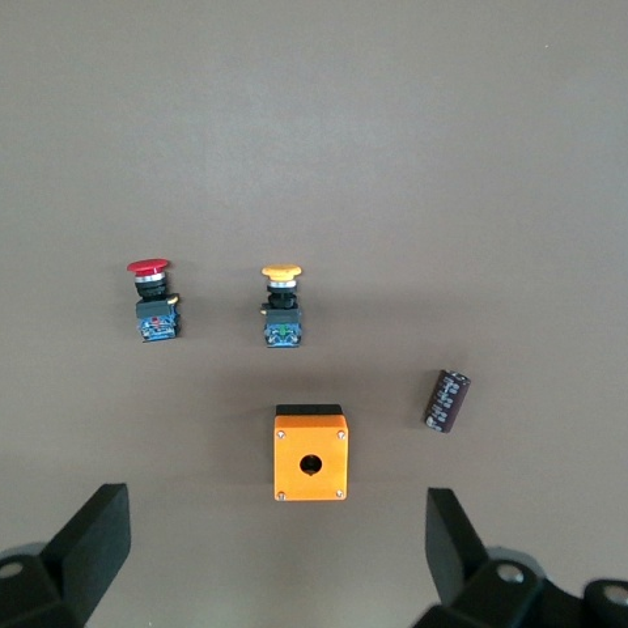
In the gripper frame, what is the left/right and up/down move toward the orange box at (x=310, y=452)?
9 mm right / 110 mm down.
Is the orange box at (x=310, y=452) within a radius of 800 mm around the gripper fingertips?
Yes.
